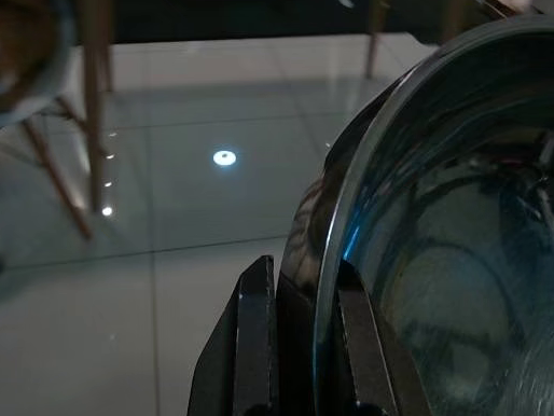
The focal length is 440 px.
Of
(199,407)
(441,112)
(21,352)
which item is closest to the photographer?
(199,407)

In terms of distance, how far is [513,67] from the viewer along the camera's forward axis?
0.118 m

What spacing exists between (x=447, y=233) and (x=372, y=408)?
0.082 m

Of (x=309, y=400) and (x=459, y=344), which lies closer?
(x=309, y=400)

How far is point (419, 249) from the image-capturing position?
131 millimetres

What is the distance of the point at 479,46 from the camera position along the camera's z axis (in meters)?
0.100

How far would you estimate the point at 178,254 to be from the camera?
106.9 centimetres

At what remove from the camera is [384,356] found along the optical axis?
0.237 ft

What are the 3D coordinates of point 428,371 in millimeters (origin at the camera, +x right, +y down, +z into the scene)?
(43, 46, 125)

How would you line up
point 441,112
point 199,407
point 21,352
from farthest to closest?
point 21,352, point 441,112, point 199,407

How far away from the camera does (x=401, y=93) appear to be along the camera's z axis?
8.8cm

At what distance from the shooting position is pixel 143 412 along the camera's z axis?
0.812 meters

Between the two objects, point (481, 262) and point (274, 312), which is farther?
point (481, 262)

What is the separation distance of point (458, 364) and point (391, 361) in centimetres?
6.8

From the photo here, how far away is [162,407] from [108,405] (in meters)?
0.101

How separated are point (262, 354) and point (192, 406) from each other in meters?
0.013

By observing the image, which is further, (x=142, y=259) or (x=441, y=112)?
(x=142, y=259)

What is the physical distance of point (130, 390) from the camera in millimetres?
835

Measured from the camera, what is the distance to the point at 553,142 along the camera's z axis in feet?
0.484

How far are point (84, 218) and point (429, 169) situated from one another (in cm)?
115.6

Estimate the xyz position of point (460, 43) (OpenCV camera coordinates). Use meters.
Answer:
(0.039, -0.035, 0.094)

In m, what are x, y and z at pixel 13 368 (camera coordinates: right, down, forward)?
(-0.517, 0.314, 0.840)

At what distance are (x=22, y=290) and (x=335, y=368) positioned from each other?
107.1 cm
